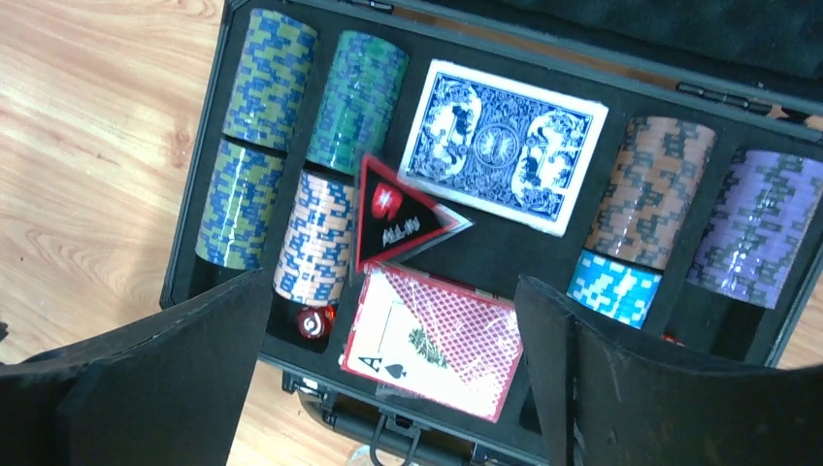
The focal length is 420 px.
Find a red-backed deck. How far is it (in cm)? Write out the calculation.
Pixel: (437, 340)
Edge pixels: (356, 313), (515, 366)
Size in pixels = sqrt((515 - 356)^2 + (366 - 313)^2) = 168 px
Real size: about 8.8 cm
Distance from the camera = focal length * real size / size in pixels = 420 * 8.8 / 168 = 22.0 cm
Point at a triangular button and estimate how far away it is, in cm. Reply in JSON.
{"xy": [398, 223], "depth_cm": 20.9}
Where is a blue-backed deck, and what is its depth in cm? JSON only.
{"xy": [500, 146], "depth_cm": 20.7}
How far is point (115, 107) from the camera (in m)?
0.302
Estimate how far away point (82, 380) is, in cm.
6.4
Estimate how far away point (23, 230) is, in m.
0.326
